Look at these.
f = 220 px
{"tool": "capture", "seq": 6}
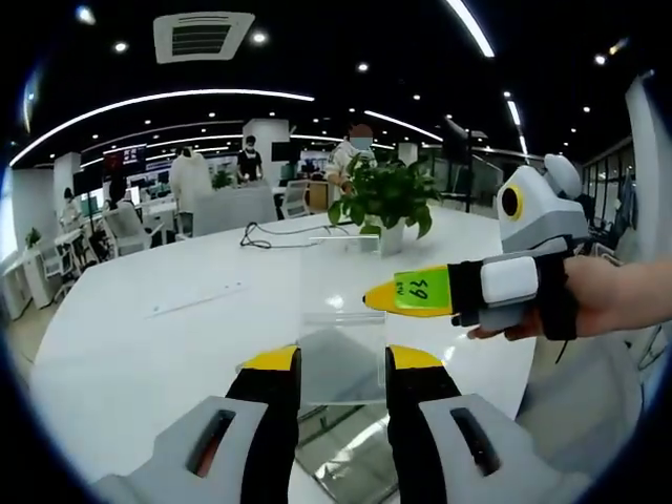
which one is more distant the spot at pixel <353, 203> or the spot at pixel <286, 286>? The spot at pixel <353, 203> is further away.
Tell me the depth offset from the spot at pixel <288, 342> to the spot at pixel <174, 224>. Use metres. Roughly 1.623 m farther from the camera.
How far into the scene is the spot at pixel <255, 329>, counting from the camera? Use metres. The camera is 0.358 m from the spot at pixel <255, 329>.
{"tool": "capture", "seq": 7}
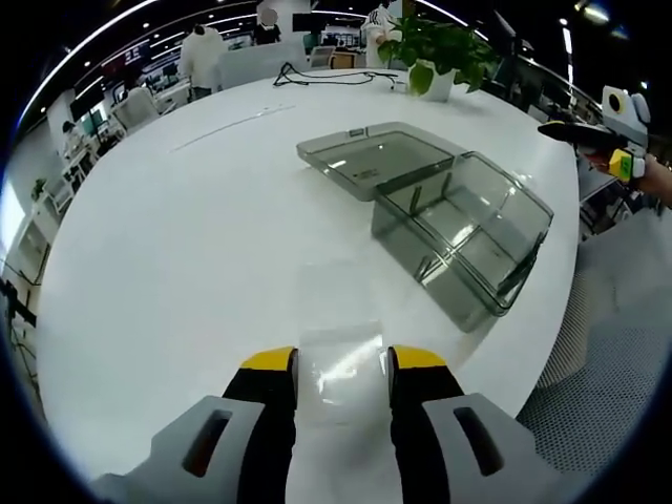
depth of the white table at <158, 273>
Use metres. It's roughly 0.152 m from the lens.
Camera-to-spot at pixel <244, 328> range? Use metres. Depth: 0.131 m.
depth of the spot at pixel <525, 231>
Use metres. 0.184 m or so.
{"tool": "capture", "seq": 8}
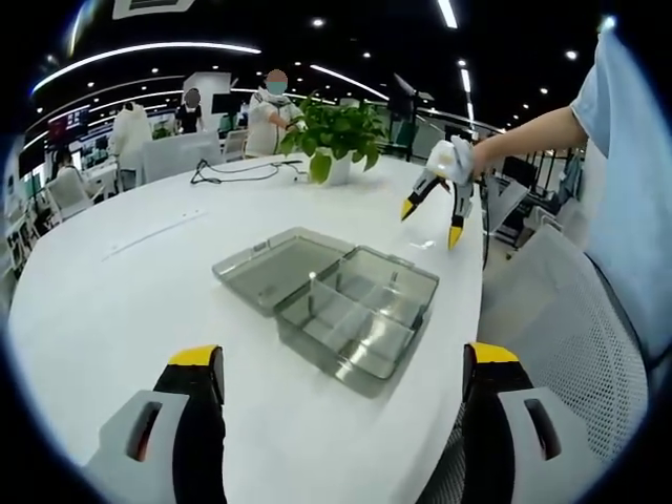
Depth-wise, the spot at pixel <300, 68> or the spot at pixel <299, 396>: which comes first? Looks like the spot at pixel <299, 396>.
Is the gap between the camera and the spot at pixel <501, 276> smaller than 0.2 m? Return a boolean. False
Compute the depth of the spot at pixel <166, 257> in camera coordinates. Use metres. I'd estimate 0.292 m.
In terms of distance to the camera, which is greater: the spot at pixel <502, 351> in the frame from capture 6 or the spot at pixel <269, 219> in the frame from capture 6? The spot at pixel <269, 219> in the frame from capture 6 is further away.
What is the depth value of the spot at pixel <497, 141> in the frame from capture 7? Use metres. Around 0.368 m.
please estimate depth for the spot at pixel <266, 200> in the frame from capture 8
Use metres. It's about 0.555 m away.
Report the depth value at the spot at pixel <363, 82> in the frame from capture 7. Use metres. About 0.608 m.
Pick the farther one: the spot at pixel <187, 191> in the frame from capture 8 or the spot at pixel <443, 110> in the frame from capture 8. The spot at pixel <443, 110> in the frame from capture 8, I'd say.
